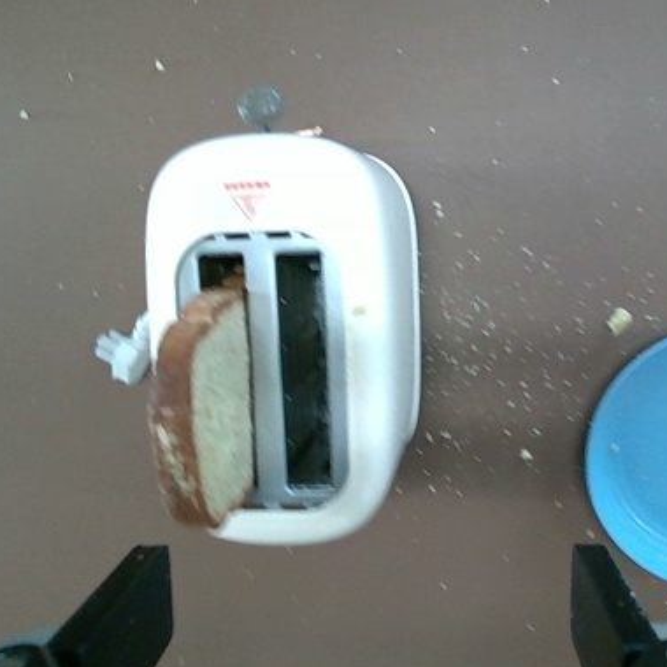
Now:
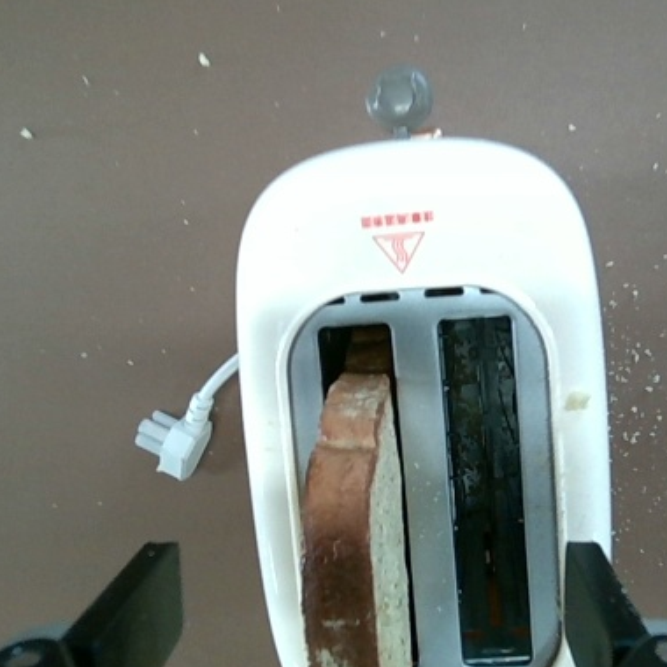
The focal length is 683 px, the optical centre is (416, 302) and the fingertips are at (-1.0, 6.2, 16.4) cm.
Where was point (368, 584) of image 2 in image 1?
[188, 393]
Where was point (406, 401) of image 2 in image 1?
[253, 307]
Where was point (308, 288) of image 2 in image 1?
[190, 229]
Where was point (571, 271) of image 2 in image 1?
[361, 225]
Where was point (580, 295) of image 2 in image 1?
[366, 241]
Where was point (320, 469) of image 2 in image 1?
[172, 329]
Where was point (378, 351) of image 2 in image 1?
[238, 274]
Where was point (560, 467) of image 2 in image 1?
[348, 353]
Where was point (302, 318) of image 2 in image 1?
[187, 248]
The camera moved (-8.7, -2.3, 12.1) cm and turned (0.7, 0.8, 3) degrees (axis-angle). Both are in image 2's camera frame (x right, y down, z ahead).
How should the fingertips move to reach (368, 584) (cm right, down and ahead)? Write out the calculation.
In image 1: (188, 393)
Lens distortion: small
Without the rotation = (188, 393) rotated by (-0.7, -0.8, -3) degrees = (182, 414)
Disparity in x = 182 - 368 = -186 px
Pixels from centre = 182 - 416 = -234 px
Depth = (focal length × move right - pixels from centre × move ahead) / disparity = (683 × (-8.7) - (-234) × 12.1) / (-186) = (-5942.1 - (-2831.4)) / (-186) = -3110.7 / (-186) = 16.7 cm
Right of the camera = (x - centre x) × depth / focal length = (368 - 416) × 16.7 / 683 = -1.2 cm
Down from the camera = (y - centre y) × depth / focal length = (584 - 302) × 16.7 / 683 = 6.9 cm
From the fingertips = (right, down, depth) - fingertips = (-1.2, 6.9, 16.7) - (-1.0, 6.2, 16.4) = (-0.2, 0.7, 0.3) cm
Between the fingers? yes
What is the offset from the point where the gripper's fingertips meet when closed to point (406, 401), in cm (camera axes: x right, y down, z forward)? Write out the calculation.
In image 1: (253, 307)
Lens distortion: small
Without the rotation = (253, 307) rotated by (-0.7, -0.8, -3) degrees = (244, 324)
Disparity in x = 244 - 406 = -162 px
Pixels from centre = 244 - 416 = -172 px
Depth = (focal length × move right - pixels from centre × move ahead) / disparity = (683 × (-8.7) - (-172) × 12.1) / (-162) = (-5942.1 - (-2081.2)) / (-162) = -3860.9 / (-162) = 23.8 cm
Right of the camera = (x - centre x) × depth / focal length = (406 - 416) × 23.8 / 683 = -0.3 cm
Down from the camera = (y - centre y) × depth / focal length = (401 - 302) × 23.8 / 683 = 3.4 cm
From the fingertips = (right, down, depth) - fingertips = (-0.3, 3.4, 23.8) - (-1.0, 6.2, 16.4) = (0.7, -2.8, 7.4) cm
Between the fingers? no
